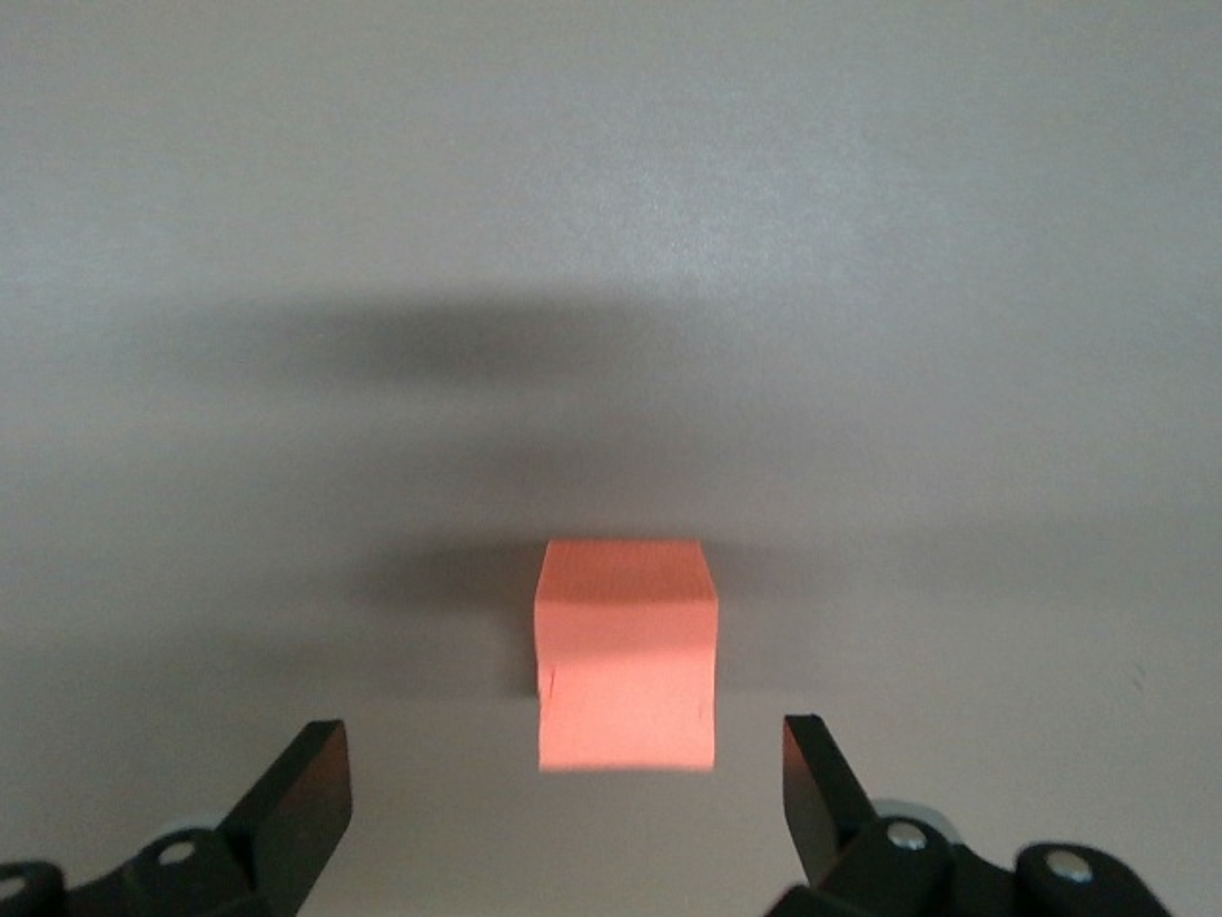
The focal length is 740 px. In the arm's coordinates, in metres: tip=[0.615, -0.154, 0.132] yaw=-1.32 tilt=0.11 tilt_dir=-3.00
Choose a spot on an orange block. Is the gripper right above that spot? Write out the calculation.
Orange block: at (625, 610)
Where the gripper would land: (582, 595)
Gap right in the picture ≈ 0.014 m
Gap up in the picture ≈ -0.003 m
Picture right, in the arm's axes = (cos(yaw), sin(yaw)) = (cos(-1.32), sin(-1.32)) = (0.248, -0.969)
Picture up, in the arm's axes = (-sin(yaw), cos(yaw)) = (0.969, 0.248)
Move = gap right × picture right + gap up × picture up = 0.014 × (0.248, -0.969) + (-0.003) × (0.969, 0.248) = (0.001, -0.014) m
Goal = tip + move = (0.615, -0.154) + (0.001, -0.014) = (0.616, -0.168) m
Distance to move = √(0.001² + (-0.014)²) = 0.014 m
Lined up (within 0.02 m)? 0.014 < 0.02, so yes
